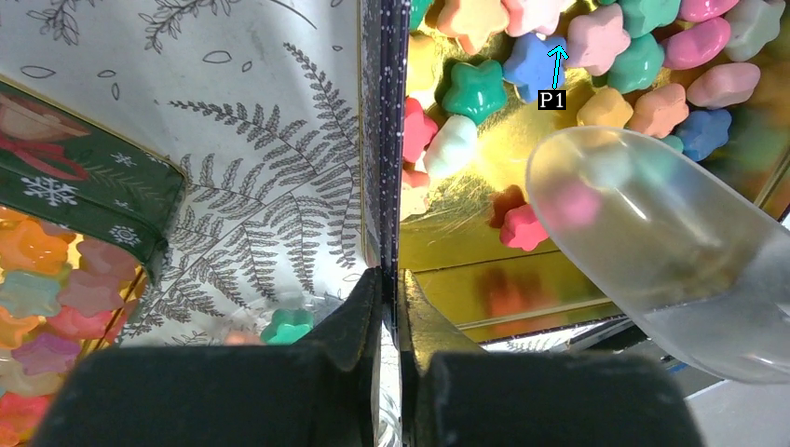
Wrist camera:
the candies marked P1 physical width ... 2.2 cm
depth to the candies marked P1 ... 14.0 cm
